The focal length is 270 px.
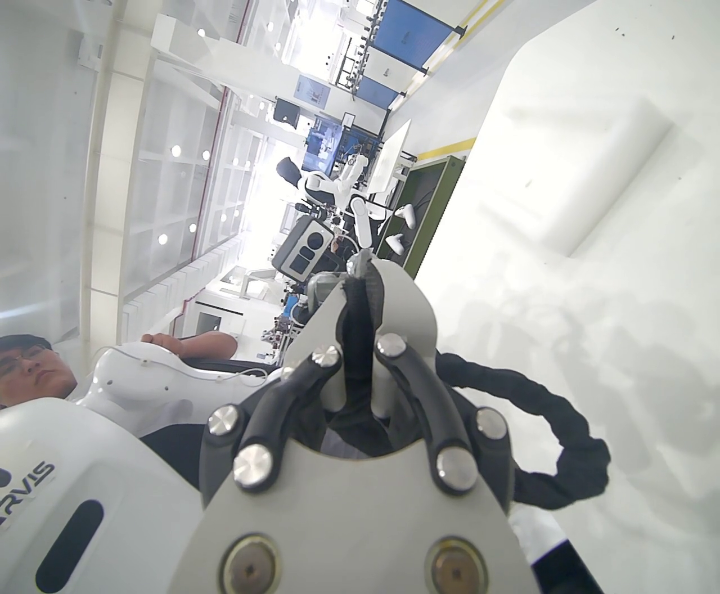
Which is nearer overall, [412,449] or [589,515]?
[412,449]

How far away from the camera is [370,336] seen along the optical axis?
0.12 metres

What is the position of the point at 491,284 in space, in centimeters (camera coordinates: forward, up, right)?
(40.7, 0.2, 20.4)

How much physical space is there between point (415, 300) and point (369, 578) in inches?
3.10

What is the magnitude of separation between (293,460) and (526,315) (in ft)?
1.16

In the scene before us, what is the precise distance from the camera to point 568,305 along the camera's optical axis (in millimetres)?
284

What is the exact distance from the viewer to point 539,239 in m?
0.29

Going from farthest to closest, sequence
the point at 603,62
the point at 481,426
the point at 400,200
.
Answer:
1. the point at 400,200
2. the point at 603,62
3. the point at 481,426

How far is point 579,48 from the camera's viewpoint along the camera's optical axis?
353mm

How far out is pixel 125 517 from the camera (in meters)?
0.21

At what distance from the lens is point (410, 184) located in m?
1.00

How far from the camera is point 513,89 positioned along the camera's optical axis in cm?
48.6

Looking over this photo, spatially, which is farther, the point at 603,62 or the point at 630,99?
the point at 603,62

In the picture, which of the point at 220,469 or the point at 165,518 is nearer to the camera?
the point at 220,469

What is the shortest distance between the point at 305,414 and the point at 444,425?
40mm

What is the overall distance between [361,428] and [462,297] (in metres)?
0.39

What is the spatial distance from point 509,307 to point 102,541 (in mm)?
484

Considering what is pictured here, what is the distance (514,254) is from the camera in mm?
380

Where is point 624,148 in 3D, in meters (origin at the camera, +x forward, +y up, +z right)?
(0.235, 0.131, 0.253)

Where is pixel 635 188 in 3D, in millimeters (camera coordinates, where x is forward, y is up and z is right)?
(245, 96, 275)

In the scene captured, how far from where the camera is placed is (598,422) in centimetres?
22.5

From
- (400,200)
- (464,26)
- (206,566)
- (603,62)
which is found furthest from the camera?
(464,26)

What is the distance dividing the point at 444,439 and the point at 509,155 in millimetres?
494
